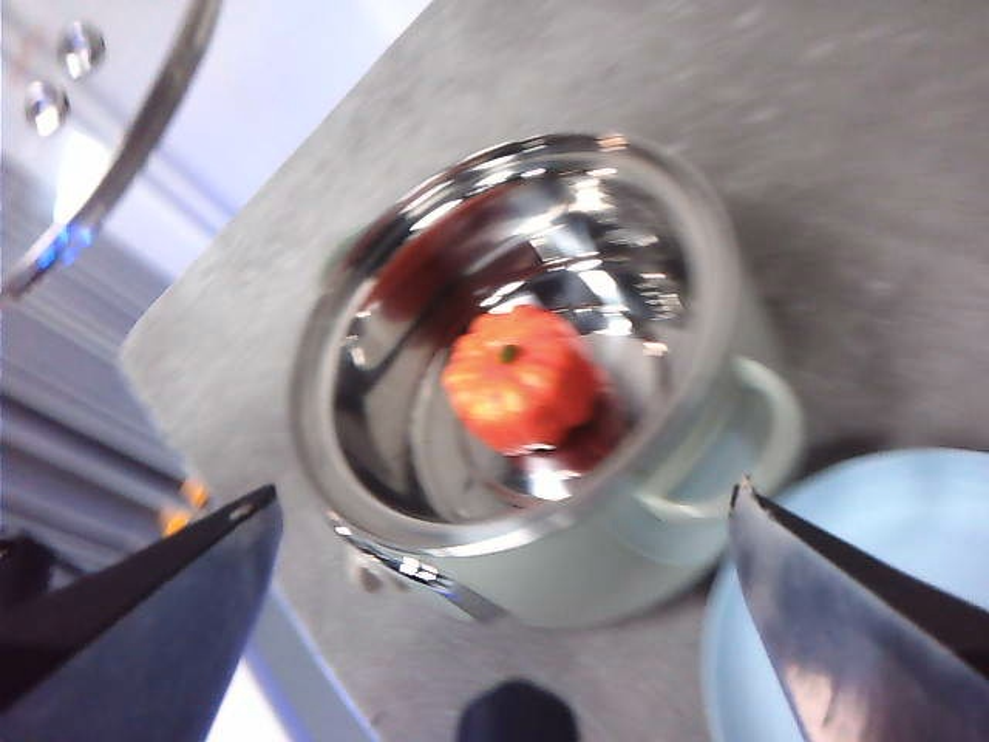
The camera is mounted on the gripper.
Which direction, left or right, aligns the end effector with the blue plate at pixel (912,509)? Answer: Right.
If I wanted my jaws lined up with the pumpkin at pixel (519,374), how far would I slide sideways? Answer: Right by 0.007 metres.
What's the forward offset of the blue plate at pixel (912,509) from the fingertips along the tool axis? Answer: ~0.166 metres.
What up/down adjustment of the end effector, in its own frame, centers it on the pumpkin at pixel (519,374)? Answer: Down by 0.056 metres.
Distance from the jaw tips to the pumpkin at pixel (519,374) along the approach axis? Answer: ~0.208 metres.
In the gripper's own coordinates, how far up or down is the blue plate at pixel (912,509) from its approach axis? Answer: Down by 0.108 metres.
